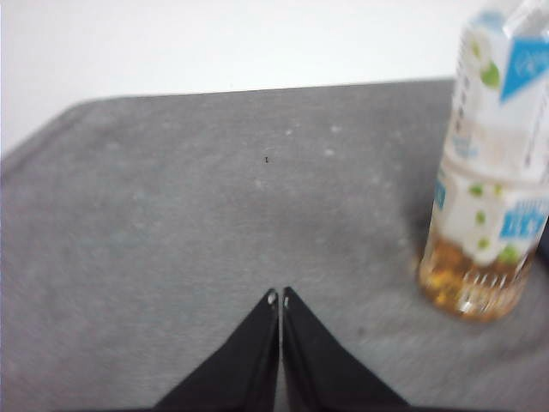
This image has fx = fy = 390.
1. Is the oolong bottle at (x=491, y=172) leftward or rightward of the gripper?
right
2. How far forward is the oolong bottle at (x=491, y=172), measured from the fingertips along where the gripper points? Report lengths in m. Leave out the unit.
0.087
